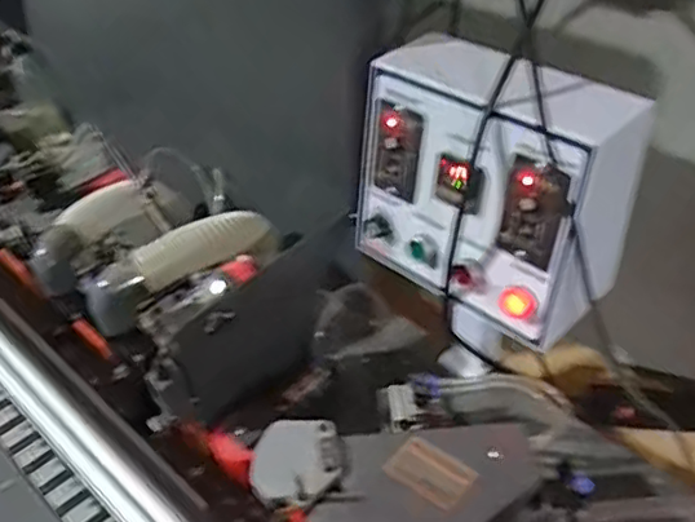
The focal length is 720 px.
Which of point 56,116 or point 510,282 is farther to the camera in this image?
point 56,116

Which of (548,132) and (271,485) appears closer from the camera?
(548,132)

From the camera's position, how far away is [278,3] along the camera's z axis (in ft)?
3.96

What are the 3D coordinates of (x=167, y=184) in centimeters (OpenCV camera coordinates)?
(-26.5, -11.3, 105.9)

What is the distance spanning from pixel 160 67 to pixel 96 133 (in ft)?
0.53

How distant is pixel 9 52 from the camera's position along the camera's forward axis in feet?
4.30

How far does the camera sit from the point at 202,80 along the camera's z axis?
1.21 metres

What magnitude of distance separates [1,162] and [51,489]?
0.61 meters

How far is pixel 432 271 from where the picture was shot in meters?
0.75

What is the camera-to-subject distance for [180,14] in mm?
1125

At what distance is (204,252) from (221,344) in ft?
0.37

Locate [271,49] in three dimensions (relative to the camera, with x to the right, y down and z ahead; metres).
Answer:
(-0.132, -0.368, 1.255)

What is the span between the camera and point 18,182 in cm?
114.3

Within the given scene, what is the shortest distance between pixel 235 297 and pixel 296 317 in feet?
0.31

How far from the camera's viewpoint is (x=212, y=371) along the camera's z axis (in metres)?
0.88

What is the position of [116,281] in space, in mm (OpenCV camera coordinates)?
(-259, 22, 809)

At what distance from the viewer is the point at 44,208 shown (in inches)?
46.10

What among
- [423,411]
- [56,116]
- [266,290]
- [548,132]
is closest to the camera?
[548,132]

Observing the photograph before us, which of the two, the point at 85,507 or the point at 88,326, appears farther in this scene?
the point at 88,326

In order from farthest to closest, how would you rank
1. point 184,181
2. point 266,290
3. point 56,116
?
1. point 56,116
2. point 184,181
3. point 266,290

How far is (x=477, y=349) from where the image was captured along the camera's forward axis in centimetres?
86.6

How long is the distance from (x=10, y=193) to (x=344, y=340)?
60.9cm

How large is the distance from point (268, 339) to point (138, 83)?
58.5cm
